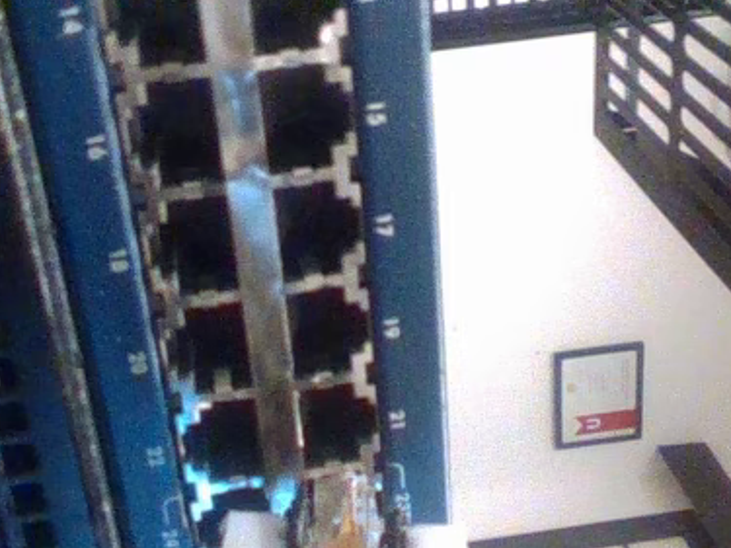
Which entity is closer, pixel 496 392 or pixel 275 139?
pixel 275 139

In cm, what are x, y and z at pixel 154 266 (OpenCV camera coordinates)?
(-2.5, -0.1, 14.3)

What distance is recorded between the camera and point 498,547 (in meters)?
5.231

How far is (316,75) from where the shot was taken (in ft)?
0.446

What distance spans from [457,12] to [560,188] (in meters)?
3.667

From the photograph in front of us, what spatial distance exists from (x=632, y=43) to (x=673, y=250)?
439.3cm

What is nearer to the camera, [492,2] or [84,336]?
[84,336]

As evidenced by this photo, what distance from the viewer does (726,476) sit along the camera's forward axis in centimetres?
535.0

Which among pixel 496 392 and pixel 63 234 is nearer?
pixel 63 234

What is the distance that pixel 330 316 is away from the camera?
0.151 metres

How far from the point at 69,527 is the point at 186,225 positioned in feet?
0.127

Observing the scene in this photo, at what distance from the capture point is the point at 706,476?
17.724 feet

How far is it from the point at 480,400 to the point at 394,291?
4.960 m

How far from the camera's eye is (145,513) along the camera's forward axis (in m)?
0.156

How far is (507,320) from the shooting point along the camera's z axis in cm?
483.5

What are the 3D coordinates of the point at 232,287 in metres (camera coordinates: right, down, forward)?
(-0.016, 0.002, 0.144)

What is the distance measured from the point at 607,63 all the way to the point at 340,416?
478 mm

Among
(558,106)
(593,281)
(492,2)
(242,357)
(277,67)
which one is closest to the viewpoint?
(277,67)

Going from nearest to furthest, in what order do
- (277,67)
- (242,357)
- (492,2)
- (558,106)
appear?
1. (277,67)
2. (242,357)
3. (492,2)
4. (558,106)

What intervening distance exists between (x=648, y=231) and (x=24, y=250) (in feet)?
15.604

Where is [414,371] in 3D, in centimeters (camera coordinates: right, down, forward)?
(0.6, 1.3, 15.3)

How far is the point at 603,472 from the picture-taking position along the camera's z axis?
17.809 ft

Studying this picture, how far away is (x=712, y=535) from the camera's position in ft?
16.367
